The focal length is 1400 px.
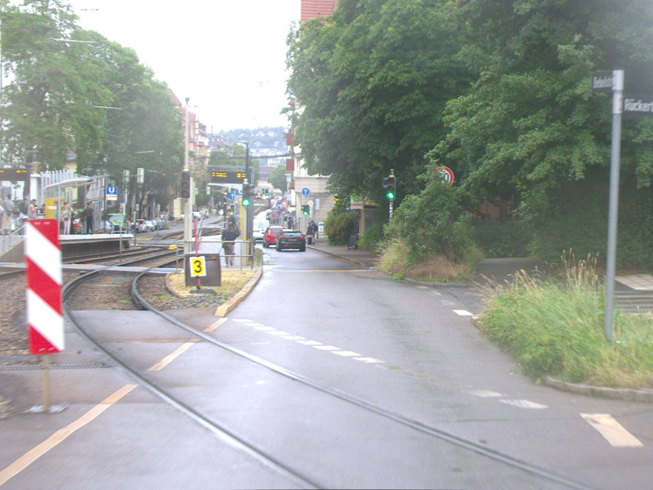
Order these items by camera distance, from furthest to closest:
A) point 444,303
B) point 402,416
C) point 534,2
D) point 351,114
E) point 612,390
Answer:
point 351,114, point 534,2, point 444,303, point 612,390, point 402,416

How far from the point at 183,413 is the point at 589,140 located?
2096 cm

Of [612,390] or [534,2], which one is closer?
[612,390]

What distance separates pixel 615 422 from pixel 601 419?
0.11m

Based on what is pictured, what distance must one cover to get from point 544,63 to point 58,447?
25.3m

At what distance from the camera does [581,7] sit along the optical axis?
30.7 metres

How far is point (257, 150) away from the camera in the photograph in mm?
68106

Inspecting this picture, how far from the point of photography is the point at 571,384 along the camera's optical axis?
12.3 m

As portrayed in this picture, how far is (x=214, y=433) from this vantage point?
9.34 m

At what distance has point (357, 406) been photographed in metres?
11.0

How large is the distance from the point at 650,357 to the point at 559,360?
0.93 metres

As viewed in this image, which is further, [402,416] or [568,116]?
[568,116]

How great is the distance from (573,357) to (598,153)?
1656 cm

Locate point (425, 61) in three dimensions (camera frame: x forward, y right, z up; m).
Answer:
(49.92, 3.55, 6.52)

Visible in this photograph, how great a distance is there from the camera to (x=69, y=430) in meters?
9.92

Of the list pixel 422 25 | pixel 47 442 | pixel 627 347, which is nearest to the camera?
pixel 47 442

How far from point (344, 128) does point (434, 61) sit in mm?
4631

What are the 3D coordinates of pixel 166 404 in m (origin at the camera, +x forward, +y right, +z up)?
(10.58, -1.21, -1.19)

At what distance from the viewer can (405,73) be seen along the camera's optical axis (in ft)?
164

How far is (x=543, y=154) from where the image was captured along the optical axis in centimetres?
3064

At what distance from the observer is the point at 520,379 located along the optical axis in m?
13.0

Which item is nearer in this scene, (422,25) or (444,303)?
(444,303)

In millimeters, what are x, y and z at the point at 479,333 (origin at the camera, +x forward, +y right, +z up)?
(18043, 1973, -1135)
